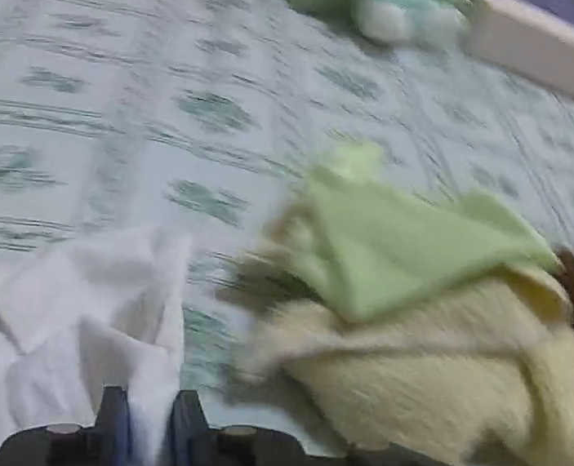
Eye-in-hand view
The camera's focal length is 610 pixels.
How far are the point at [5, 185] and the point at [272, 355] from each other?
(1) 27.7 cm (2) 85.1 cm (3) 15.8 cm (4) 48.6 cm
=> 3
Can you see whether the point at [272, 355] or the point at [434, 20] is farther from the camera?
(1) the point at [272, 355] (2) the point at [434, 20]
=> 2
How much farther from the viewer is the point at [126, 104] than the point at [415, 397]?
(1) 35.2 cm (2) 22.5 cm (3) 9.2 cm (4) 14.4 cm
=> 4
